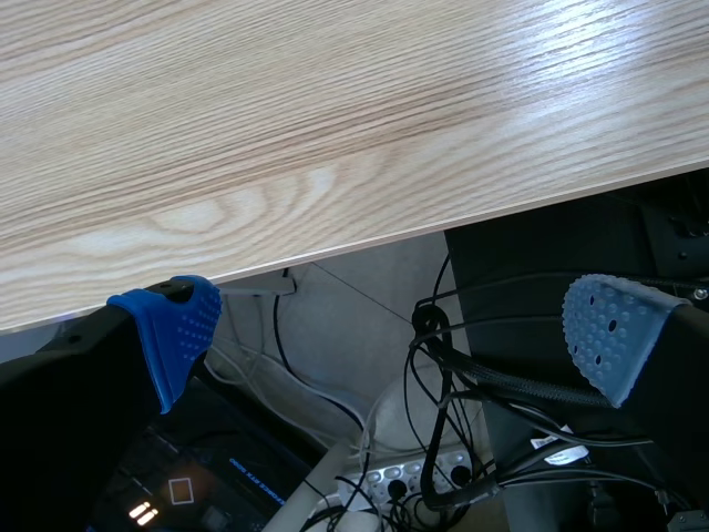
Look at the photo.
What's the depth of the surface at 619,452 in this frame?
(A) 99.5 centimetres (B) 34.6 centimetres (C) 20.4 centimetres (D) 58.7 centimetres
(B) 34.6 centimetres

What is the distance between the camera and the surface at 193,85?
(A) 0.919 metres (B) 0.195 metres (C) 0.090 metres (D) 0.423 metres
(B) 0.195 metres

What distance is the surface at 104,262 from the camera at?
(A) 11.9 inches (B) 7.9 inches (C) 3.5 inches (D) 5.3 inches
(B) 7.9 inches

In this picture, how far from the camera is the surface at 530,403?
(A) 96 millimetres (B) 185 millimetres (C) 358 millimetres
(C) 358 millimetres

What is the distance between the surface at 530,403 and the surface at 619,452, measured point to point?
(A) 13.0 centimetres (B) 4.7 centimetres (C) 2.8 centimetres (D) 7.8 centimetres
(D) 7.8 centimetres

